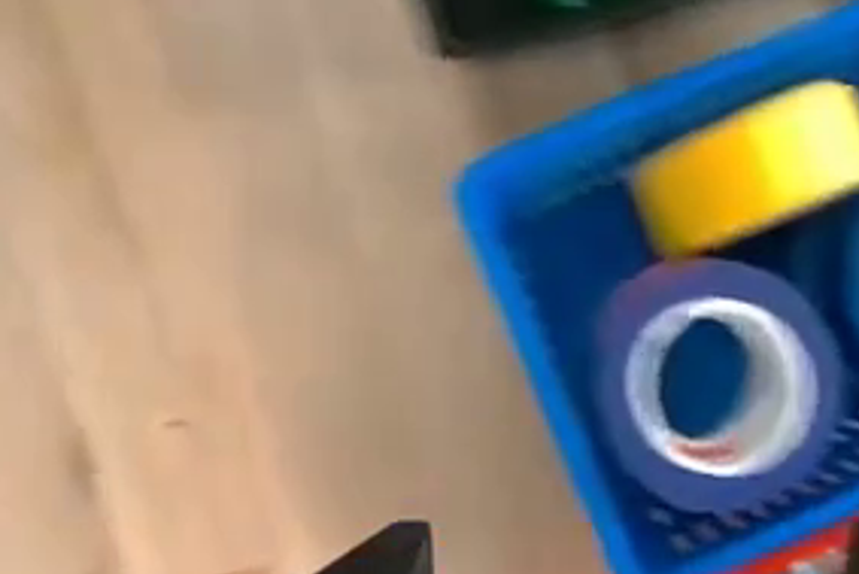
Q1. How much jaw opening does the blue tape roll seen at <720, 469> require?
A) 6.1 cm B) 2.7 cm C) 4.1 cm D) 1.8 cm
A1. A

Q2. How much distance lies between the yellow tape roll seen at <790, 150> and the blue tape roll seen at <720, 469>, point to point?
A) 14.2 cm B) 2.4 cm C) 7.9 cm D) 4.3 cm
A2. C

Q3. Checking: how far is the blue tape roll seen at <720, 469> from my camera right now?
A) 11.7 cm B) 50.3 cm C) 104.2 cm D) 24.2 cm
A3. D

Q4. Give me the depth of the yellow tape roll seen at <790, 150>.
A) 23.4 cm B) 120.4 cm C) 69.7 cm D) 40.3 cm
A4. A

